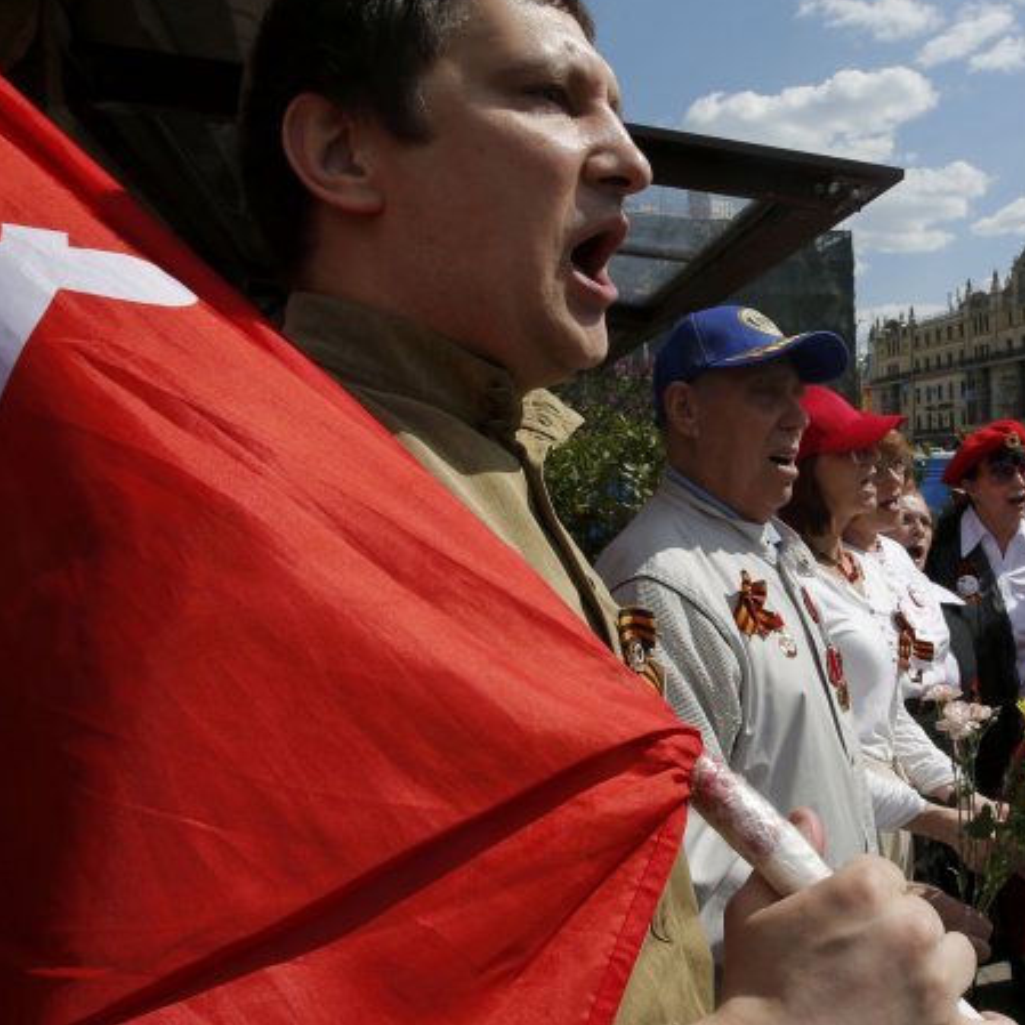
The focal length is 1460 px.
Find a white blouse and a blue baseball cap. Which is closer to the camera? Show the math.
White blouse: pixel (877, 692), depth: about 232.7 cm
Blue baseball cap: pixel (743, 348), depth: about 190.6 cm
Compare the depths: 190.6 < 232.7
Answer: blue baseball cap
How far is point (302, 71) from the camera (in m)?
1.102
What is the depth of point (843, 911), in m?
0.919
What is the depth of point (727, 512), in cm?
187.0
